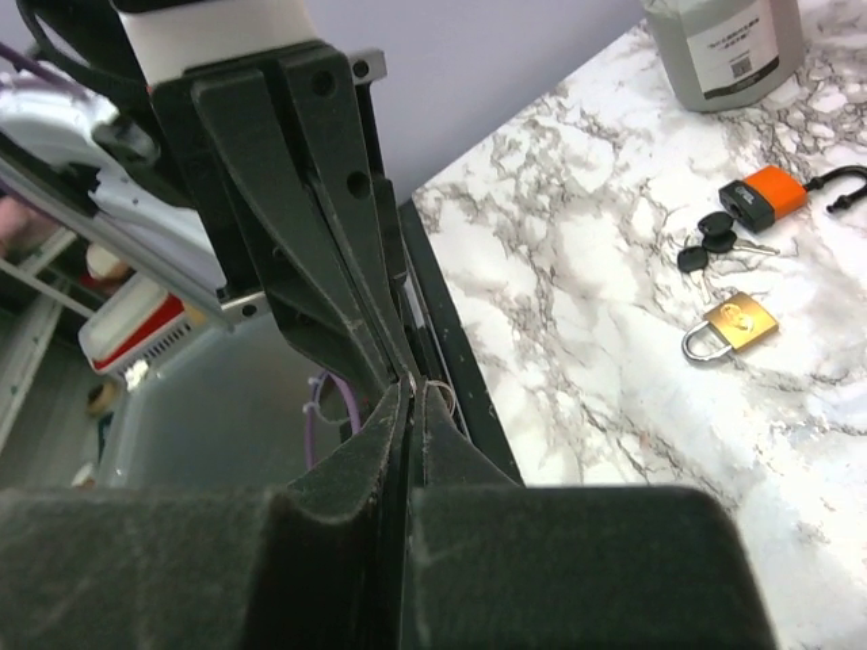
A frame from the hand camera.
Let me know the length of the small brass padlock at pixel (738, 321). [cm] approximately 5.9 cm
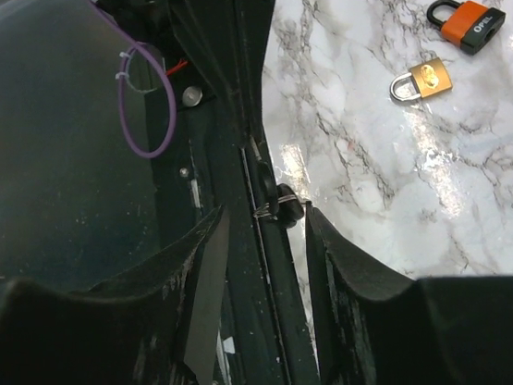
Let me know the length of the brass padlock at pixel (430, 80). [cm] approximately 5.8 cm
